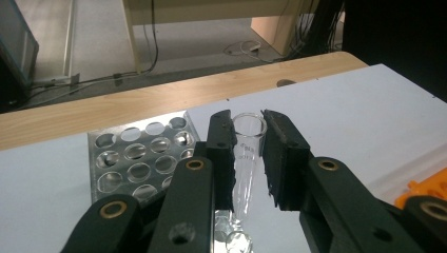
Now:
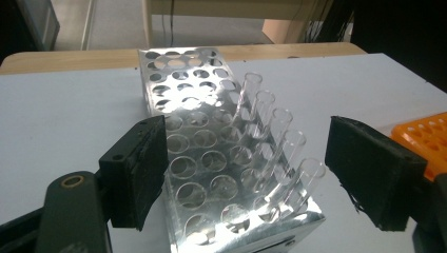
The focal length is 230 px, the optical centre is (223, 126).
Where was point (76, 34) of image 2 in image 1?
[57, 51]
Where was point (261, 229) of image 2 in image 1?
out of view
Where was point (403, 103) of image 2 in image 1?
[412, 132]
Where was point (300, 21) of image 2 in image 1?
[289, 15]
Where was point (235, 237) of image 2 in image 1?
out of view
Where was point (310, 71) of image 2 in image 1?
[303, 101]
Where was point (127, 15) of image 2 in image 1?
[109, 24]
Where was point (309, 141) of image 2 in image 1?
hidden
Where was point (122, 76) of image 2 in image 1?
[83, 144]
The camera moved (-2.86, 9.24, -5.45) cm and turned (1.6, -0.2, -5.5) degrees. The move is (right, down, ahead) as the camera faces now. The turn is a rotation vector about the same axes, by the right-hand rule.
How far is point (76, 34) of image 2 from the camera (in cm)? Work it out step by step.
Same point in image 1: (57, 51)
Lens distortion: small
Without the rotation = (57, 51) rotated by (-1.6, 0.2, 5.5) degrees = (67, 43)
Disparity in x = 67 − 76 = -9 px, too small to triangulate
Depth ≈ 175.1 cm
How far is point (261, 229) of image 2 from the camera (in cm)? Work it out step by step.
Same point in image 1: out of view, so can't triangulate
Depth ≈ 14.6 cm
